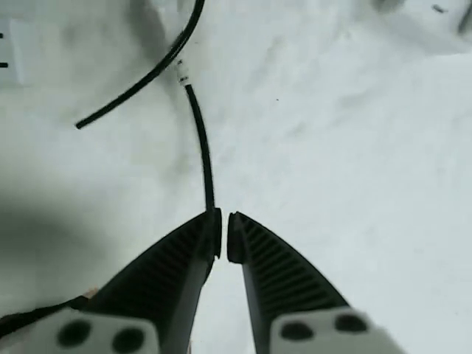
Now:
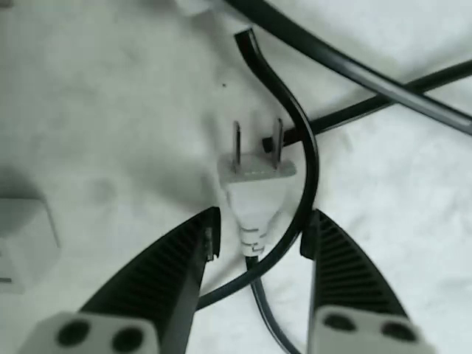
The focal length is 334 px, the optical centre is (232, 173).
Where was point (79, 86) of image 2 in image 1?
out of view
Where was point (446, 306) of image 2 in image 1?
[346, 123]
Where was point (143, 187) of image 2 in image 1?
[106, 12]
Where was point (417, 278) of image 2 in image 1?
[319, 95]
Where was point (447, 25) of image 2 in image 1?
out of view
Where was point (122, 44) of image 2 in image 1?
out of view
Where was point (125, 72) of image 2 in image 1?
out of view
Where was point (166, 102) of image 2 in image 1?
out of view
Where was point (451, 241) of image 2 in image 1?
[336, 58]
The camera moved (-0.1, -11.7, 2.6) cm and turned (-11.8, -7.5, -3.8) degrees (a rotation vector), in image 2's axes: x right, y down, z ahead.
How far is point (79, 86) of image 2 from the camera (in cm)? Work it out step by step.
In image 1: out of view, so can't triangulate
Depth ≈ 10.5 cm
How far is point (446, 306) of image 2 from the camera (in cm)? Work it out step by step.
In image 1: (346, 123)
Lens distortion: small
Corrected for the turn = (346, 123) rotated by (11.8, 7.5, 3.8) degrees = (411, 54)
Parallax in y = 54 - 306 = -252 px
Pixels from centre = 54 - 173 = -119 px
Depth = (focal length · move down - pixels from centre · move ahead) / parallax = (334 · (-11.7) - (-119) · 2.6) / (-252) = (-3907.8 - (-309.4)) / (-252) = -3598.4 / (-252) = 14.3 cm
